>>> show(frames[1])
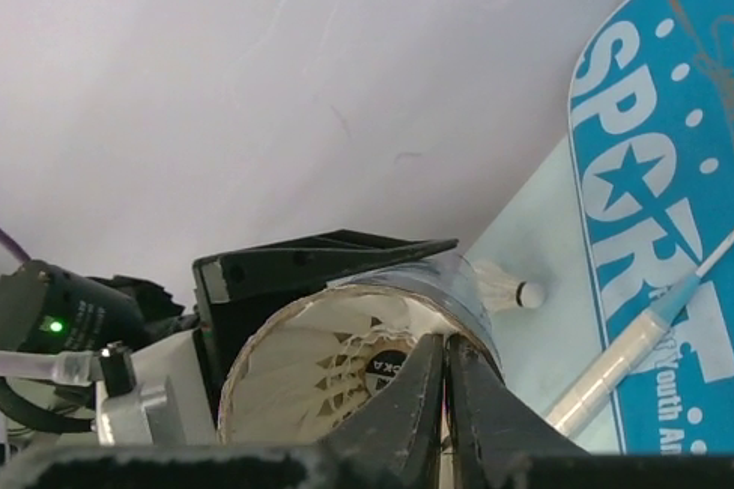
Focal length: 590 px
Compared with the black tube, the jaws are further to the right in the image.
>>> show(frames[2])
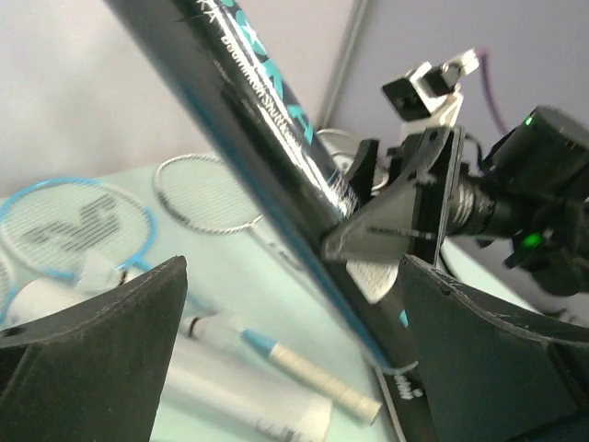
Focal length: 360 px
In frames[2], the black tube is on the left.
